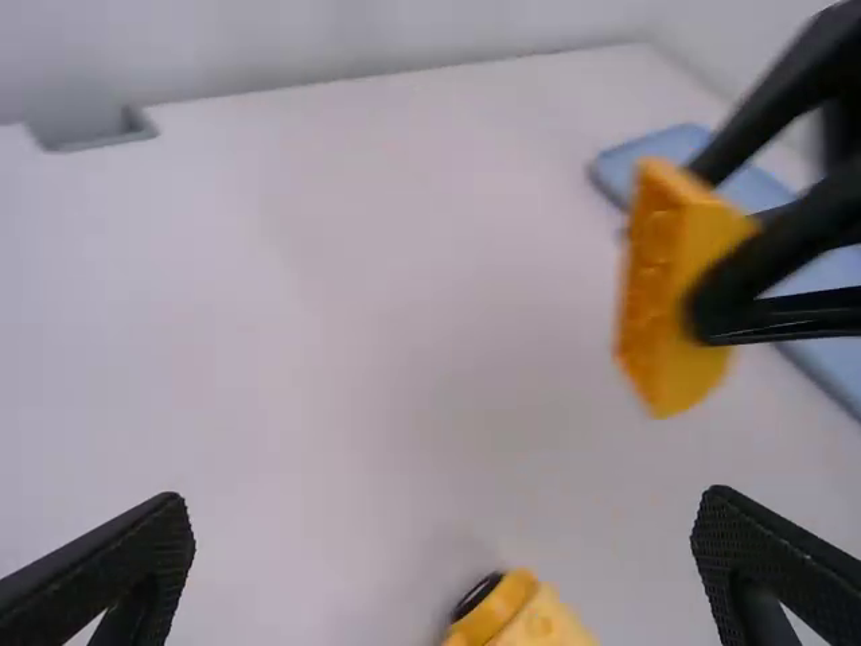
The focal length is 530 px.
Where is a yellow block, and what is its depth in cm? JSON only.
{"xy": [686, 228], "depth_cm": 11.3}
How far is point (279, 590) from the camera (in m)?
0.207
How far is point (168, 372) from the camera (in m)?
0.244
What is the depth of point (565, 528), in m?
0.266
